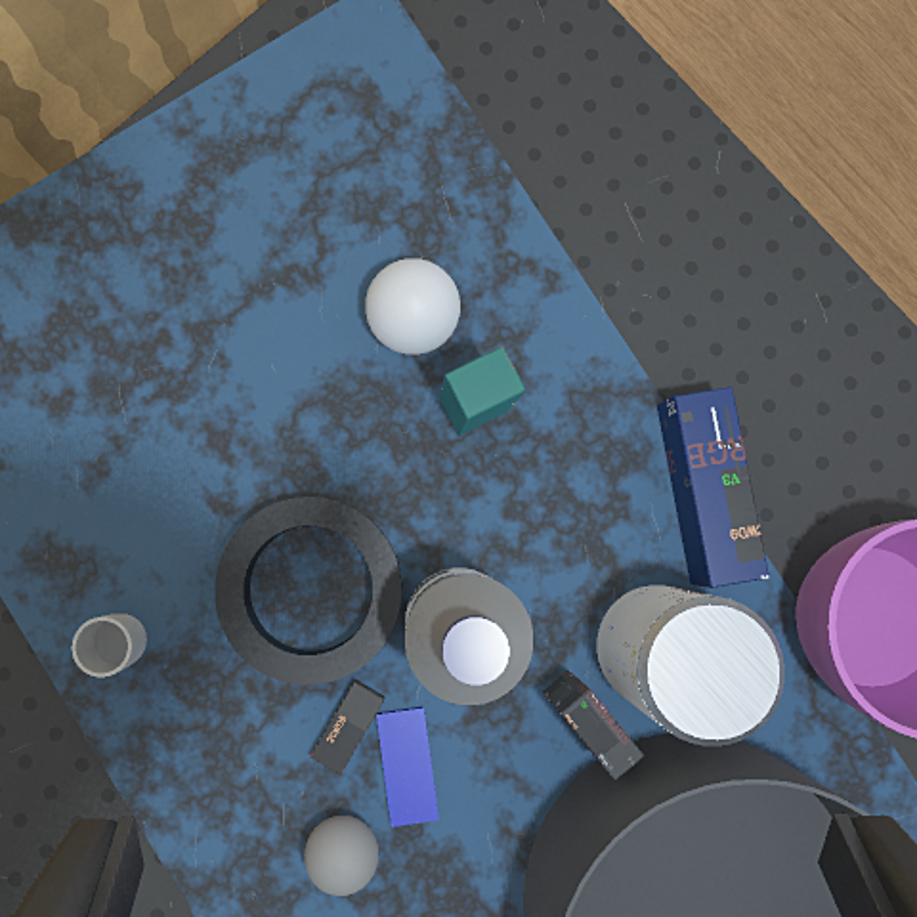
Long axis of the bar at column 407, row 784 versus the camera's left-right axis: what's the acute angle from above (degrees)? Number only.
82

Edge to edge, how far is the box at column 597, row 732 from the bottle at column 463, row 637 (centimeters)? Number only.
3.4

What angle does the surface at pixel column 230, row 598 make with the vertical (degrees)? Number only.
90

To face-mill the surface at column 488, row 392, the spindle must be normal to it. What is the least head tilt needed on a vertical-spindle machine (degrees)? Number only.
1

